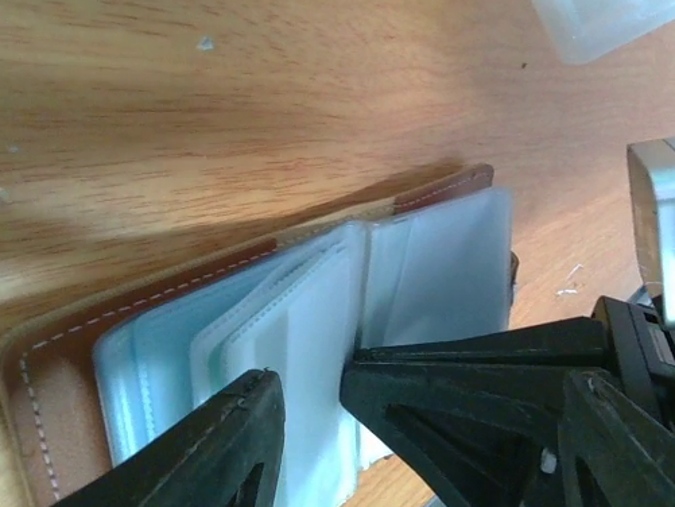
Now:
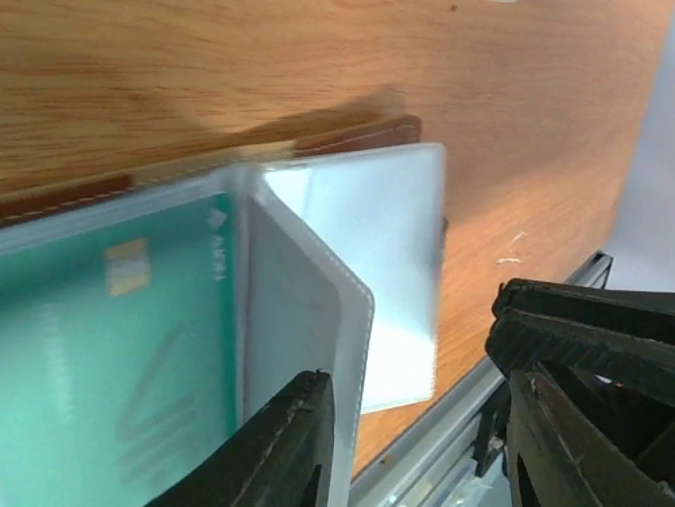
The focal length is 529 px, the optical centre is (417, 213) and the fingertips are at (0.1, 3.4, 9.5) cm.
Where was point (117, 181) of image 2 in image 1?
[267, 243]
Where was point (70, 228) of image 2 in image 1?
[234, 288]
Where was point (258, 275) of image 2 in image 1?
[369, 324]
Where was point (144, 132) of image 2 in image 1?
[289, 196]
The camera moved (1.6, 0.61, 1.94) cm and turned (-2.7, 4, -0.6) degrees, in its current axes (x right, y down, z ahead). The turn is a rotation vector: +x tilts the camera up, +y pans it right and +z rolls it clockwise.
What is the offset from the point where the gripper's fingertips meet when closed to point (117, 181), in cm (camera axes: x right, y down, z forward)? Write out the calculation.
In image 1: (267, 243)
Lens distortion: small
Without the rotation = (267, 243) rotated by (2.7, -4, 0.6) degrees = (226, 217)
Parallax in x = 226 - 117 = 109 px
Pixels from centre = 226 - 417 = -191 px
Depth = (focal length · move right - pixels from centre · move ahead) / parallax = (529 · 1.6 - (-191) · 1.94) / 109 = (846.4 - (-370.54)) / 109 = 1216.94 / 109 = 11.2 cm
Right of the camera = (x - centre x) · depth / focal length = (117 - 417) · 11.2 / 529 = -6.4 cm
Down from the camera = (y - centre y) · depth / focal length = (181 - 213) · 11.2 / 529 = -0.7 cm
From the fingertips = (right, down, depth) - fingertips = (-6.4, -0.7, 11.2) - (0.1, 3.4, 9.5) = (-6.5, -4.1, 1.7) cm
Between the fingers? no
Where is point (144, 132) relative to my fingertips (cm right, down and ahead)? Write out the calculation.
In image 1: (289, 196)
Lens distortion: small
Without the rotation = (289, 196) rotated by (2.7, -4, 0.6) degrees = (249, 169)
Parallax in x = 249 - 144 = 105 px
Pixels from centre = 249 - 417 = -168 px
Depth = (focal length · move right - pixels from centre · move ahead) / parallax = (529 · 1.6 - (-168) · 1.94) / 105 = (846.4 - (-325.92)) / 105 = 1172.32 / 105 = 11.2 cm
Right of the camera = (x - centre x) · depth / focal length = (144 - 417) · 11.2 / 529 = -5.8 cm
Down from the camera = (y - centre y) · depth / focal length = (132 - 213) · 11.2 / 529 = -1.7 cm
From the fingertips = (right, down, depth) - fingertips = (-5.8, -1.7, 11.2) - (0.1, 3.4, 9.5) = (-5.9, -5.1, 1.7) cm
Between the fingers? no
